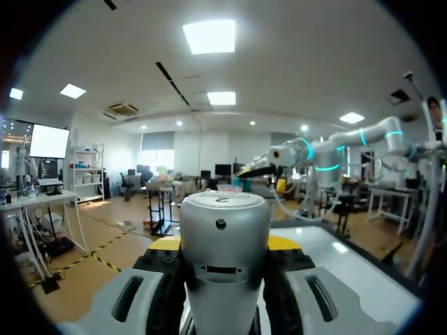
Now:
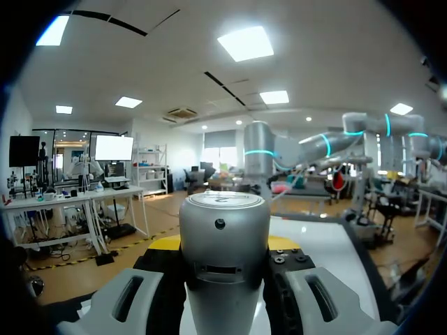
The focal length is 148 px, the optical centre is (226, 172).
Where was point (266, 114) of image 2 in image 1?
[209, 115]
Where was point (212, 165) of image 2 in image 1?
[149, 168]
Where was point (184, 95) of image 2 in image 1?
[128, 88]
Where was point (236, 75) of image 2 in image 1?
[188, 69]
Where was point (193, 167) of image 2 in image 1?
[129, 171]
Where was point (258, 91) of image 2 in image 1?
[207, 90]
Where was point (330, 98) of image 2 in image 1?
[279, 104]
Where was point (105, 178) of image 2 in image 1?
[38, 180]
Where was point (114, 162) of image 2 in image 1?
[48, 160]
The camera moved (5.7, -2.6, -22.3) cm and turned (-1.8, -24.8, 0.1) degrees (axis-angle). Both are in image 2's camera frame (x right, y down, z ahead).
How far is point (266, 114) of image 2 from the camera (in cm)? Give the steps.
In image 1: (209, 115)
Lens distortion: too large to triangulate
Estimated depth ~ 391.5 cm
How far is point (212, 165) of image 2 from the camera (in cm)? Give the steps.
In image 1: (149, 168)
Lens distortion: too large to triangulate
Estimated depth ~ 583.4 cm
